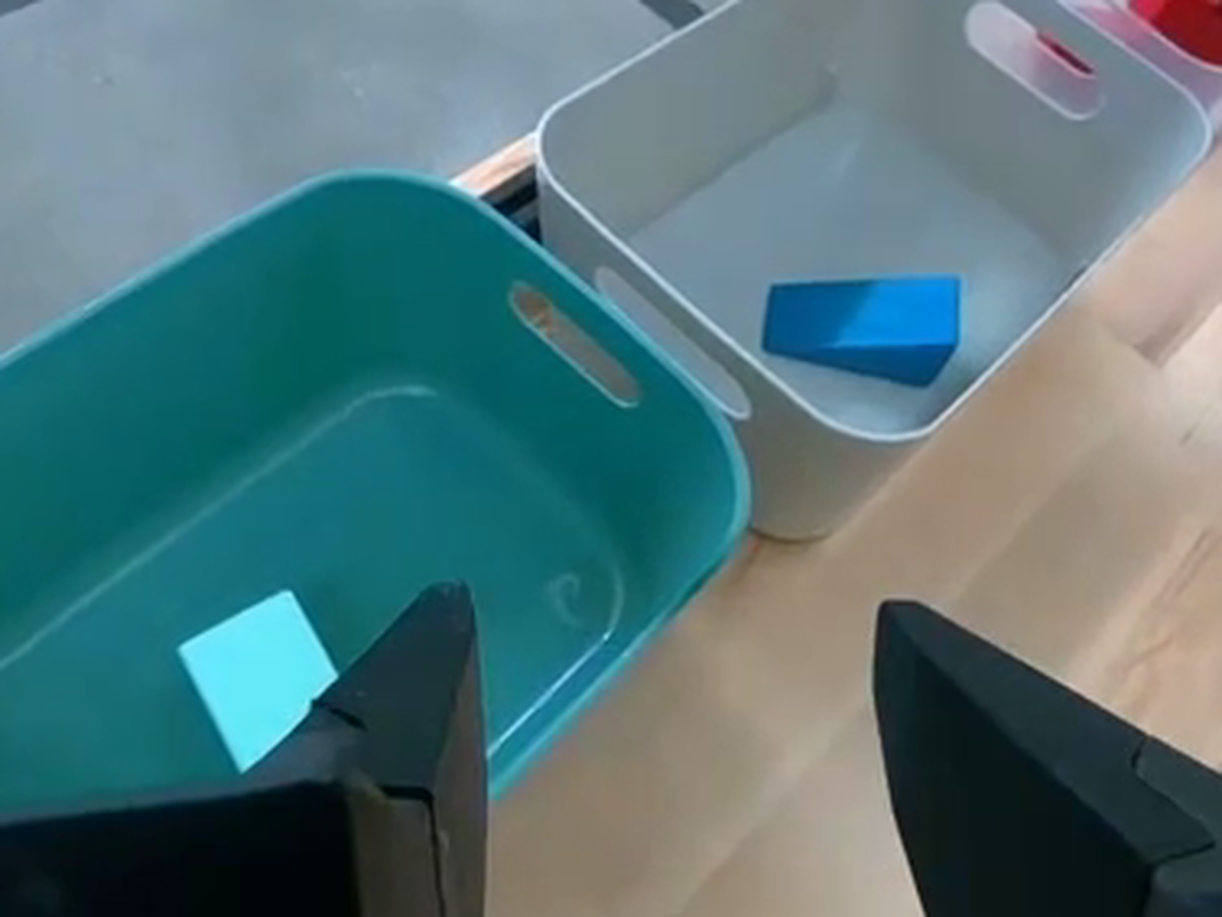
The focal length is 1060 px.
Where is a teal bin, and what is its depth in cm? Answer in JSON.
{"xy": [349, 417], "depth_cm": 32.3}
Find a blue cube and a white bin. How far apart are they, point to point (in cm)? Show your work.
Blue cube: at (862, 326), depth ≈ 35.6 cm
White bin: at (810, 147), depth ≈ 41.0 cm
Difference in the image plane ≈ 7.8 cm
Depth difference = 41.0 - 35.6 = 5.4 cm
Total distance = sqrt(difference in the image plane^2 + depth difference^2) = sqrt(7.8^2 + 5.4^2) = 9.5 cm
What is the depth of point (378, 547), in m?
0.31
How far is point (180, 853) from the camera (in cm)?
3.9
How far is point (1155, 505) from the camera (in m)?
0.36
